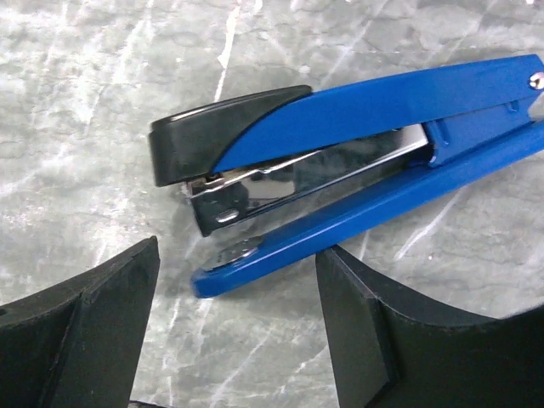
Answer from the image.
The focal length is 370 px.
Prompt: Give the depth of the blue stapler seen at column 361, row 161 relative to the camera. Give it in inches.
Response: It's 5.5 in away.

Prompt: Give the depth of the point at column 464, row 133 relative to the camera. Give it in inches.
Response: It's 5.4 in away.

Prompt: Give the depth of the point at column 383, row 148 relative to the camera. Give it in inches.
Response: It's 5.5 in away.

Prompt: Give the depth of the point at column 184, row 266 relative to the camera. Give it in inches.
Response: It's 6.7 in away.

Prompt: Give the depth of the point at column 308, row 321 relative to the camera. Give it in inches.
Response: It's 7.0 in away.

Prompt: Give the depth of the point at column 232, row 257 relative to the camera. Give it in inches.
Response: It's 5.7 in away.

